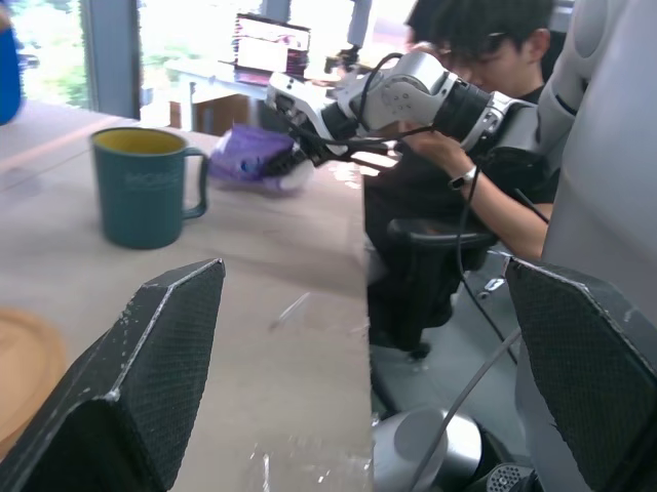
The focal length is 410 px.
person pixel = 484,60
